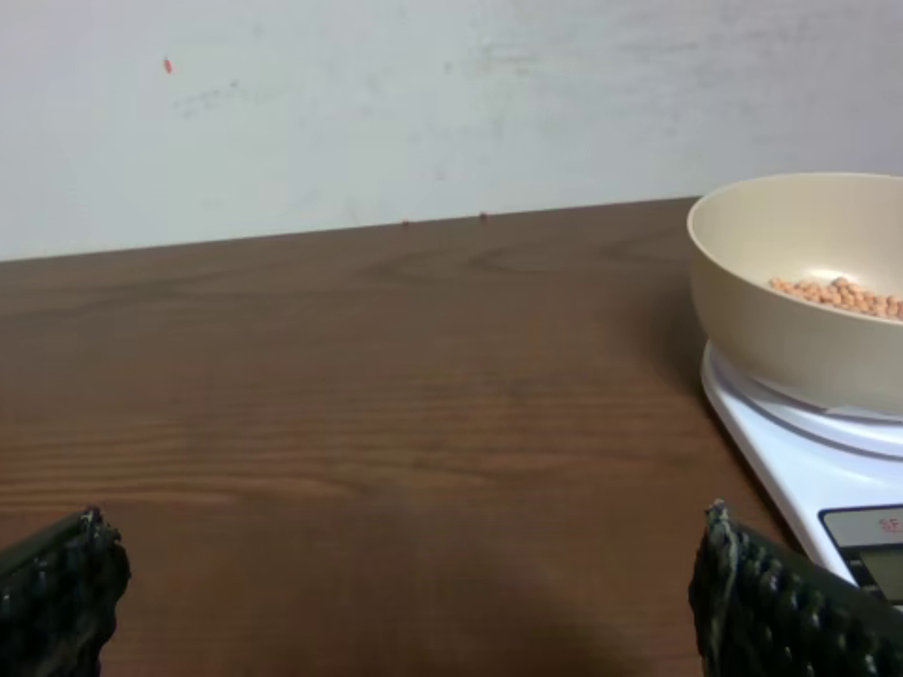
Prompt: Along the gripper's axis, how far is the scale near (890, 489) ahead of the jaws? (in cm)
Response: 13.3 cm

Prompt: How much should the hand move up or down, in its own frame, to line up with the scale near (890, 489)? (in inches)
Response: 3.9 in down

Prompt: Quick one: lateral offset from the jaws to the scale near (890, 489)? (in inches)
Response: 8.0 in right

